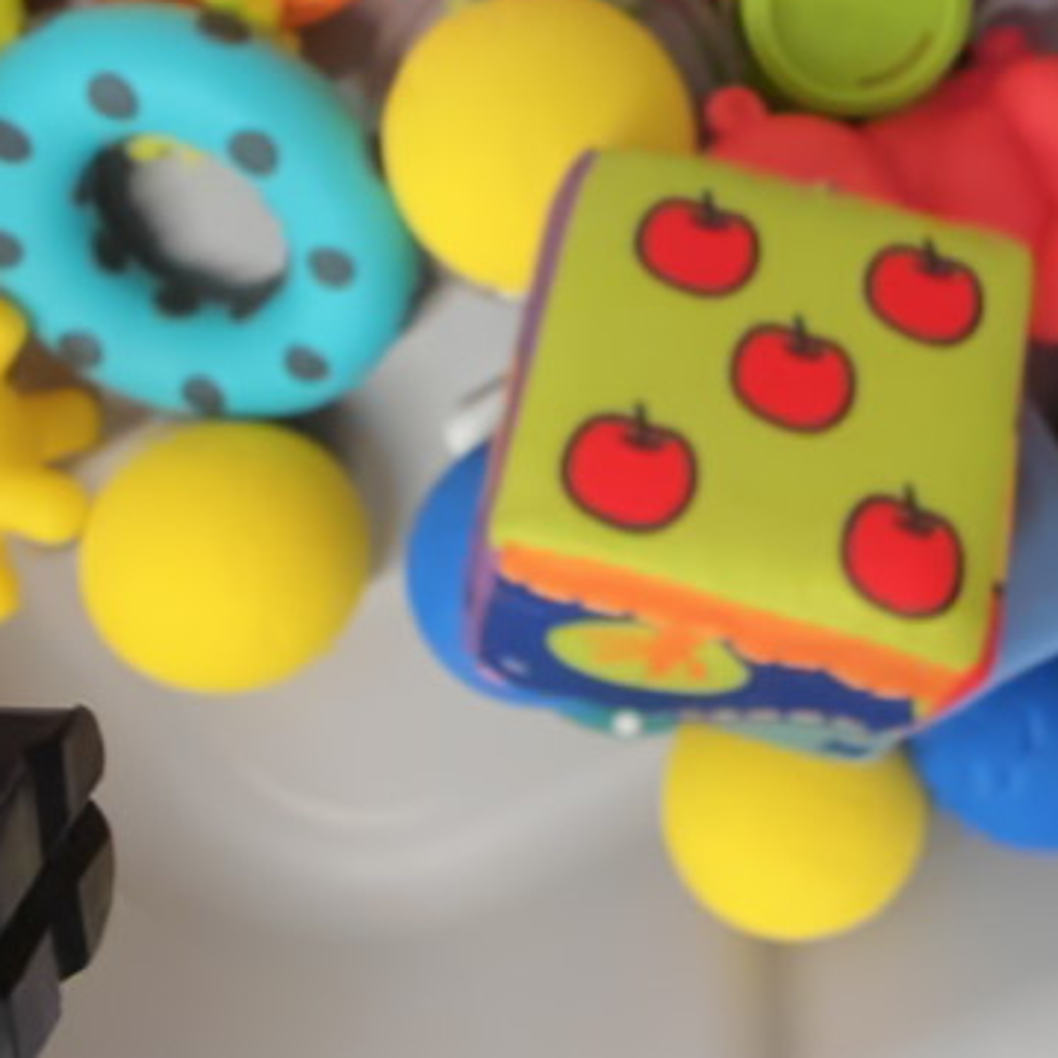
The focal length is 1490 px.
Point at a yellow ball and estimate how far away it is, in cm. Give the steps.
Location: (228, 540)
Edge pixels: (223, 422), (223, 691)
Size in pixels = 691 − 422 = 269 px
Physical size ≈ 5.8 cm
Distance = focal length × physical size ÷ size in pixels = 1490 × 5.8 ÷ 269 = 32.1 cm
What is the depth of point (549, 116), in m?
0.279
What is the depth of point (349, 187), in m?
0.297
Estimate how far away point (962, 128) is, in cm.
29.8
